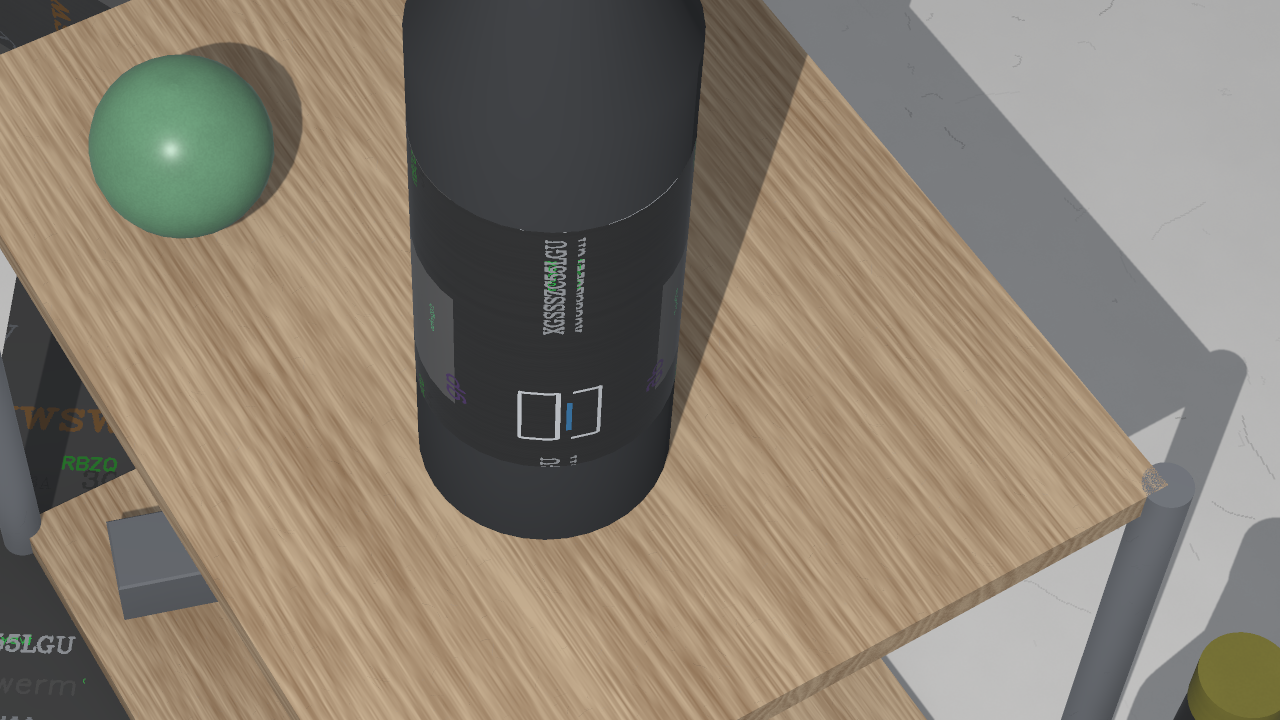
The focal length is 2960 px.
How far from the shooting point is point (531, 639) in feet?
2.80

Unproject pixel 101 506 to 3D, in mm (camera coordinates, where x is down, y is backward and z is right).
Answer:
(59, -1185, -216)

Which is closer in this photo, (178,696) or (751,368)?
(751,368)

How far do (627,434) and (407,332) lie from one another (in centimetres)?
10.4

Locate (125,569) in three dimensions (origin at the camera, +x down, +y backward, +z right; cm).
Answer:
(8.1, -114.0, -19.8)

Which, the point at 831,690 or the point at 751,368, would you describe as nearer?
the point at 751,368

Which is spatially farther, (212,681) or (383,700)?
(212,681)

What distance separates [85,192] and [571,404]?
211 mm

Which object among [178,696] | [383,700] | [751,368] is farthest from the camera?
[178,696]

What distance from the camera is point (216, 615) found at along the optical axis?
3.801ft

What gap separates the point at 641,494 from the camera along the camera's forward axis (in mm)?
877

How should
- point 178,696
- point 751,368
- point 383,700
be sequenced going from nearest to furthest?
1. point 383,700
2. point 751,368
3. point 178,696

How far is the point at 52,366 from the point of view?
1.24 meters

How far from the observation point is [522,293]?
0.77 meters

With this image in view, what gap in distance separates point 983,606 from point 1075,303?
159 mm

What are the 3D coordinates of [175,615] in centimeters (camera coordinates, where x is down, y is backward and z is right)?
(10.0, -115.8, -18.2)

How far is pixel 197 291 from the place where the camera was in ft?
3.01

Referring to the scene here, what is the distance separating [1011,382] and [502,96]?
0.838 ft

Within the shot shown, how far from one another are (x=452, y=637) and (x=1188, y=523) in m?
0.46

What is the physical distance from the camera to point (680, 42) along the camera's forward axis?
2.382ft

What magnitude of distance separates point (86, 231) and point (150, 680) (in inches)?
10.56

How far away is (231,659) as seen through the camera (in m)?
1.15

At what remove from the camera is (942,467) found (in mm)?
892
